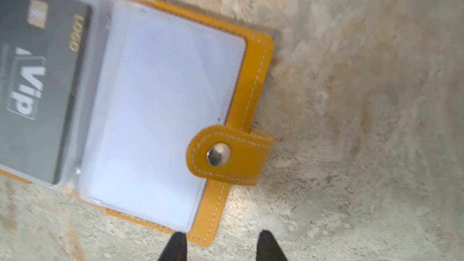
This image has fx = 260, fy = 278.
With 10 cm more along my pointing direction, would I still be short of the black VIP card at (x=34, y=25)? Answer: No
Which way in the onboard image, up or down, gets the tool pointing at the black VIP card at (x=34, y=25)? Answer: Up
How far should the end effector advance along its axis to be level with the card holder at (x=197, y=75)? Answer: 5.1 cm
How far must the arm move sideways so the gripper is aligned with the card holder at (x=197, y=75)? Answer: Left by 0.8 cm
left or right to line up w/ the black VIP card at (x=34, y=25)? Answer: Left
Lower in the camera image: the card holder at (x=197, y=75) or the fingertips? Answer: The fingertips
